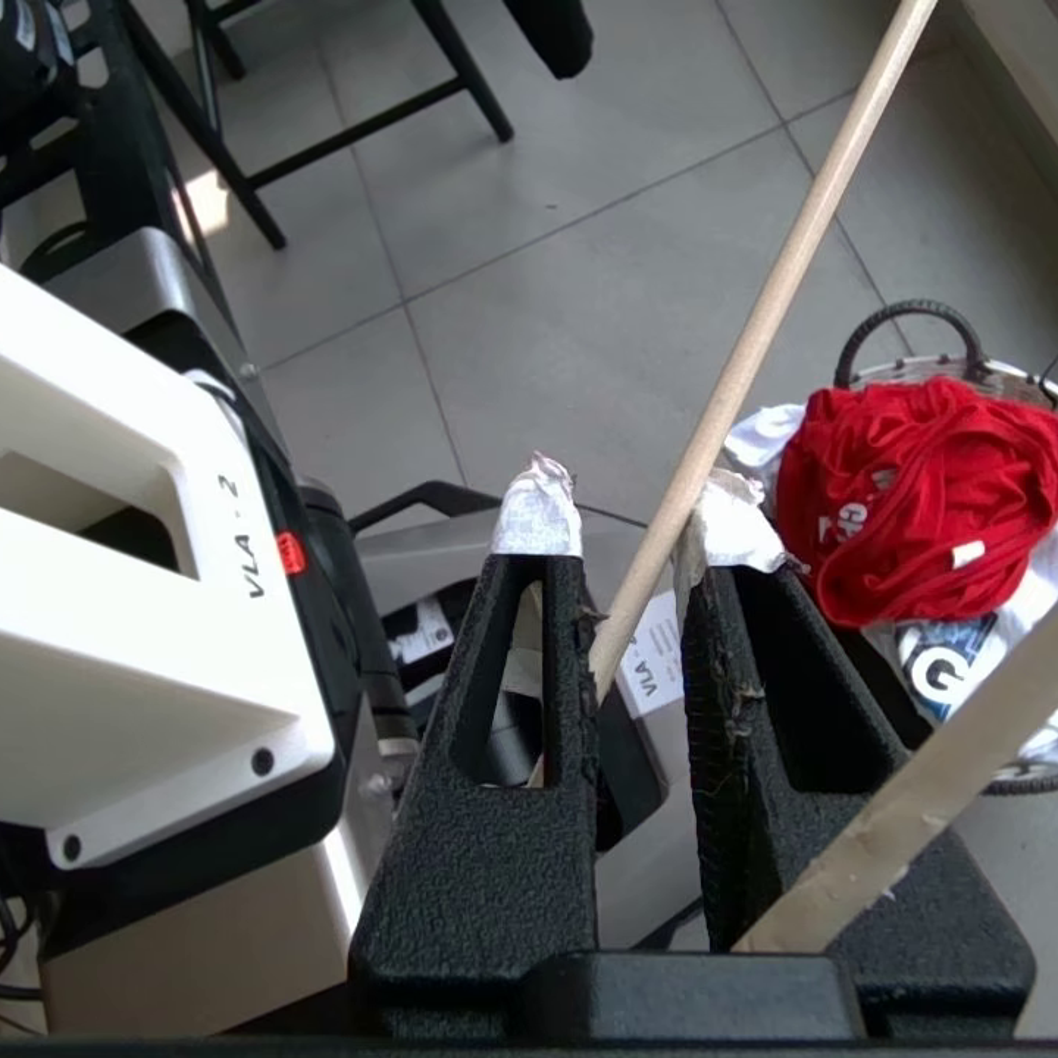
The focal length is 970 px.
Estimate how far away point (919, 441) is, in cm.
78.4
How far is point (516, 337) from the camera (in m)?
1.45
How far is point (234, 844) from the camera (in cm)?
40.1
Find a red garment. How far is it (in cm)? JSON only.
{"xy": [932, 472], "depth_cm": 77.8}
